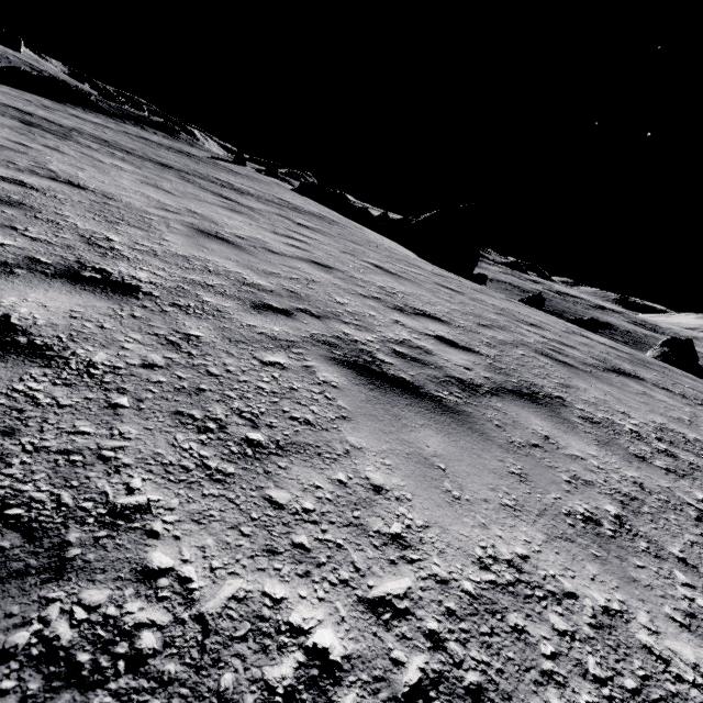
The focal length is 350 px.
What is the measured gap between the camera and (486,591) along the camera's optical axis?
1366 mm

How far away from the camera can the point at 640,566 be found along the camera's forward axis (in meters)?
1.82

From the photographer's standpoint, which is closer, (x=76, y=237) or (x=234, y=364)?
(x=234, y=364)

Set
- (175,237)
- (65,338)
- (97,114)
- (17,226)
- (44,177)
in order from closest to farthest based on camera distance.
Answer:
(65,338)
(17,226)
(175,237)
(44,177)
(97,114)

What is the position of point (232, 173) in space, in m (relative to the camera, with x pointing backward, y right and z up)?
(-25.03, -8.49, 12.71)

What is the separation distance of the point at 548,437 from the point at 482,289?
1019cm

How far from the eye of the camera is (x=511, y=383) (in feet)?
12.4

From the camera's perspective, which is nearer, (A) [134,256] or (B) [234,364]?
(B) [234,364]

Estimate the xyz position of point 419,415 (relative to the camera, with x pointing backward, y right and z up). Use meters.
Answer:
(-2.47, 0.47, -0.45)

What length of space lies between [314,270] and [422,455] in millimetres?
4209

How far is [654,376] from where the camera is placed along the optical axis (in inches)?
287

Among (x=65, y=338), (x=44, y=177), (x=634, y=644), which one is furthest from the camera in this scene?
(x=44, y=177)

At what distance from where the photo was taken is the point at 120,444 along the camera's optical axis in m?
1.41

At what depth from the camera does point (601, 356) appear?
734cm

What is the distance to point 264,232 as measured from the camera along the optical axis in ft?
24.4

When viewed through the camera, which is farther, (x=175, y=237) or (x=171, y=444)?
(x=175, y=237)

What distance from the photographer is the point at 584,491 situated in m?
2.30

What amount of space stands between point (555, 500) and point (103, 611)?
7.25ft

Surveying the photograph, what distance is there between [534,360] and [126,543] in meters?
5.20

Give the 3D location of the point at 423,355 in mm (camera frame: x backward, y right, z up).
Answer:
(-3689, 755, -40)

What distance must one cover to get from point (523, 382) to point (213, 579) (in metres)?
3.75

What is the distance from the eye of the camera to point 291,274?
4.97 metres

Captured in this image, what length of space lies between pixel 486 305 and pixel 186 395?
7904mm
